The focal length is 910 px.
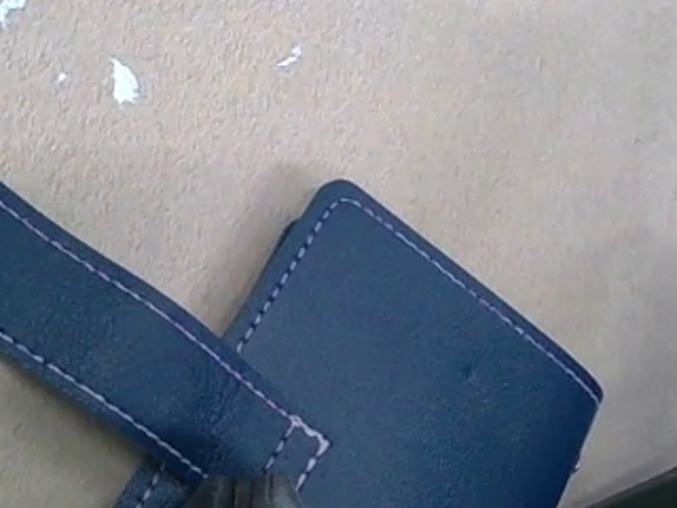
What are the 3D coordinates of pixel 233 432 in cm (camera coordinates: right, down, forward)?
(-1.7, 3.0, 14.7)

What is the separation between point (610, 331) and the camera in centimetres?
24.1

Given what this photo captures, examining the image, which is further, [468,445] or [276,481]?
[468,445]

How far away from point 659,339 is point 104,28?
0.175m

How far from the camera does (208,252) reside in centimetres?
16.4

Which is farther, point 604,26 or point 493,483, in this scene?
point 604,26

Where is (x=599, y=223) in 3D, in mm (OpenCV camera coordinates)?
(67, -7, 240)

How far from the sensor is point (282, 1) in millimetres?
178

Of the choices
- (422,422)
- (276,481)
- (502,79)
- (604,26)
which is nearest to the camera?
(276,481)

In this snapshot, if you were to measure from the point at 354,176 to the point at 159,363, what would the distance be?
64 mm

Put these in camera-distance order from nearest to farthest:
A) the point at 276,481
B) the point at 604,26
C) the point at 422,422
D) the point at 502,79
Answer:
the point at 276,481 < the point at 422,422 < the point at 502,79 < the point at 604,26

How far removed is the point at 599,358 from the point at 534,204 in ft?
0.153

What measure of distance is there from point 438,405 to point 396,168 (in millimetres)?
53

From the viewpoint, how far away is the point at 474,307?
17.5cm

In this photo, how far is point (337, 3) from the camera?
0.614 ft

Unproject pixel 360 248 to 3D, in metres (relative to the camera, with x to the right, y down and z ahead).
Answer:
(0.004, -0.001, 0.167)

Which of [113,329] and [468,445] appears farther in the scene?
[468,445]

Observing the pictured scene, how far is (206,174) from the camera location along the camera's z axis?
0.165m

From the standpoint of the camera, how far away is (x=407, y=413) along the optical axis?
166 mm

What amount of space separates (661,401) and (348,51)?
13.8cm

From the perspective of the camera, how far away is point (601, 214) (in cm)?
24.1

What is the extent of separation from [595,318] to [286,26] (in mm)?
114

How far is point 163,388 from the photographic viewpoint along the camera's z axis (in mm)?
143
